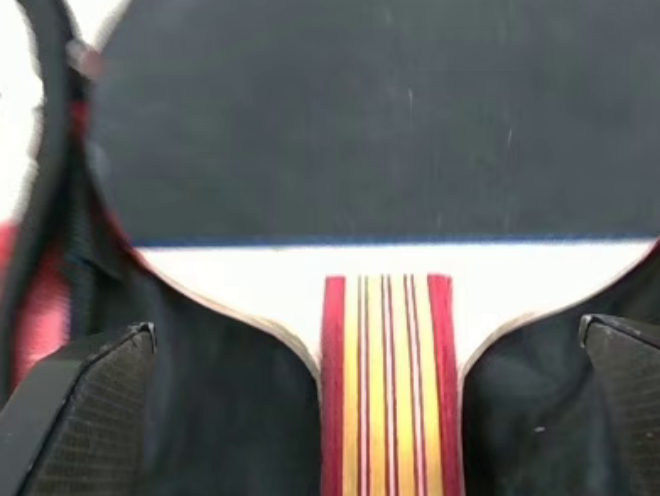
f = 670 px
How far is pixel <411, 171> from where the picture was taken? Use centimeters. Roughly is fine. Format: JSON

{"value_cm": 16}

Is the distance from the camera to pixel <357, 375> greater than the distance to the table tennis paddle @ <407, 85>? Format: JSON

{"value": false}

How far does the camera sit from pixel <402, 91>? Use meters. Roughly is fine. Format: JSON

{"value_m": 0.17}

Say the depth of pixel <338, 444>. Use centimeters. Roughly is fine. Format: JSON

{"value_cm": 12}

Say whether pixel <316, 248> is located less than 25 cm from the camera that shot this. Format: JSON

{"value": true}

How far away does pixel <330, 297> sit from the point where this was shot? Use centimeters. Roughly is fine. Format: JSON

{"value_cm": 14}

